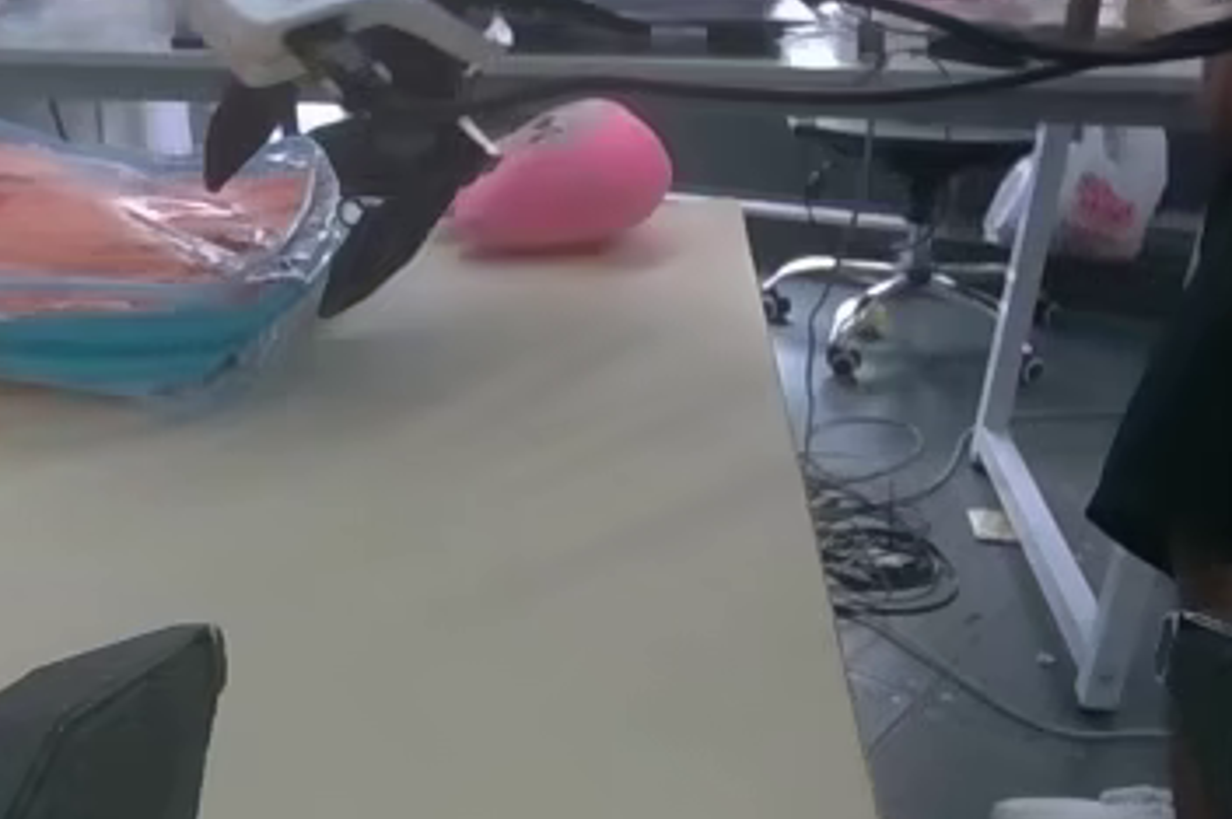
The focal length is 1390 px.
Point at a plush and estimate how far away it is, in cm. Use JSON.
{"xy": [582, 176], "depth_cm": 56.9}
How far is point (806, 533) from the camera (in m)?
0.408
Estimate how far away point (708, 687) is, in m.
0.337
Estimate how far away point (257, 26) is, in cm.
42.4
